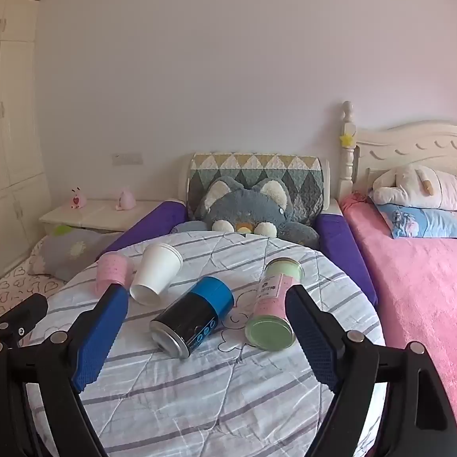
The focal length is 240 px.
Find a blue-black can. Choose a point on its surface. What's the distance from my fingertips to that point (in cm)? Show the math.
Where the fingertips would meet: at (207, 292), depth ≈ 12.9 cm
Blue-black can: at (194, 315), depth ≈ 28.1 cm
Ahead = object depth - fingertip depth = 28.1 - 12.9 = 15.2 cm
Right of the fingertips ≈ -1.4 cm
Down from the fingertips ≈ 7.3 cm
Total distance = √(ahead² + right² + down²) = √(15.2² + (-1.4)² + 7.3²) = 16.9 cm
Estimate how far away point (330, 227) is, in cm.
87.8
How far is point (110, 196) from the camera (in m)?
1.659
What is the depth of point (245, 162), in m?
1.162
